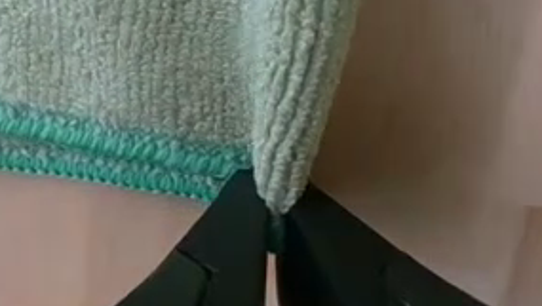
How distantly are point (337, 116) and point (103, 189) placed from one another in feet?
0.157

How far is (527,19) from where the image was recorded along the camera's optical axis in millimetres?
103

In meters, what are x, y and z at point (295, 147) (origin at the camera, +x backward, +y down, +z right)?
(-0.102, -0.001, 0.004)

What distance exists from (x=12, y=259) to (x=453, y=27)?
3.85 inches

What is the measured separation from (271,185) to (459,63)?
0.039m

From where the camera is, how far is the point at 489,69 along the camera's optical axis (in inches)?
4.16

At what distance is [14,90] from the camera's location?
11.6 centimetres

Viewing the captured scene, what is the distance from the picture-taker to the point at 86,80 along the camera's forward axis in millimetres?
114

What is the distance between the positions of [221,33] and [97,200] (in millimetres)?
42

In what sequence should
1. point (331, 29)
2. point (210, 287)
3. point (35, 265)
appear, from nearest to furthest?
point (210, 287) < point (331, 29) < point (35, 265)

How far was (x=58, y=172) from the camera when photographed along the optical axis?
0.119 m

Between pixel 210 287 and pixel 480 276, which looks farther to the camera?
pixel 480 276

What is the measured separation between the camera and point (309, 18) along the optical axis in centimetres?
9.8

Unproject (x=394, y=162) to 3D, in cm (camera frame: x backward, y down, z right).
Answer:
(-11.2, 0.1, 2.2)

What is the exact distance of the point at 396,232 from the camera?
11.6cm

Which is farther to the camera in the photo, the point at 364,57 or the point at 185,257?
the point at 364,57

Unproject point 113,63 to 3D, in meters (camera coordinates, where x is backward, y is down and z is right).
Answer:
(-0.113, -0.017, -0.030)

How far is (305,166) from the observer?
4.05 inches

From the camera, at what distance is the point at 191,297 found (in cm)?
6.3

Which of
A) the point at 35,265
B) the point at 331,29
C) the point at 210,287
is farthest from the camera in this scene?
the point at 35,265

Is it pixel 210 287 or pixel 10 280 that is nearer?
pixel 210 287

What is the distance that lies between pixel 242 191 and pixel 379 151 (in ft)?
0.096

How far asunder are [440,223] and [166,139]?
2.05 inches
